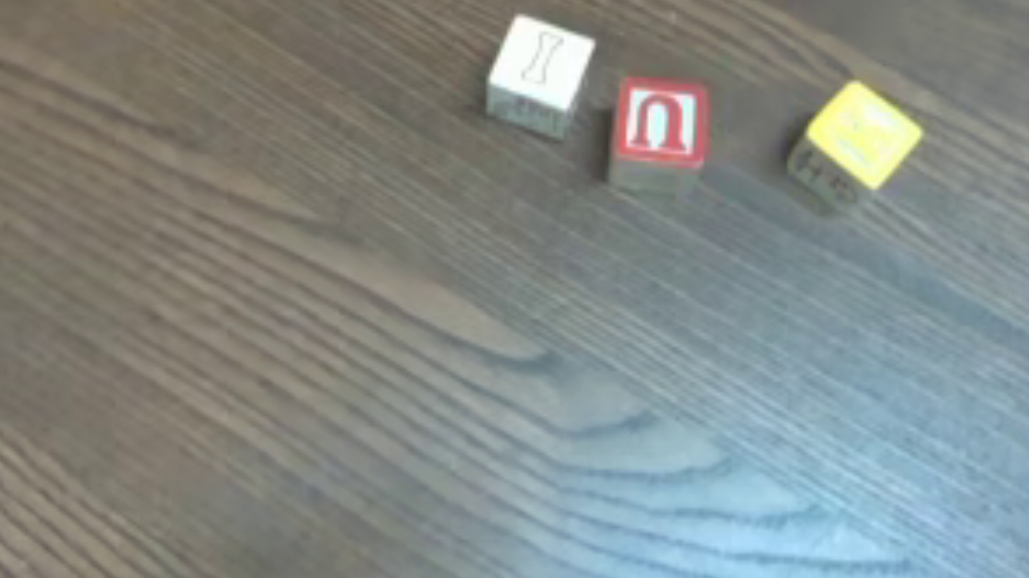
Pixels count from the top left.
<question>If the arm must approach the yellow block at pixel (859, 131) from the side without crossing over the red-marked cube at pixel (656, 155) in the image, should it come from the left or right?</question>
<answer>right</answer>
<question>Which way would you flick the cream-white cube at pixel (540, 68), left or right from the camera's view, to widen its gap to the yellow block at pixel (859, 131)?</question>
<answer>left</answer>
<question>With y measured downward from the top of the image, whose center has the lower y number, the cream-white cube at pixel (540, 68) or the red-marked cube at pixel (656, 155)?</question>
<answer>the cream-white cube</answer>
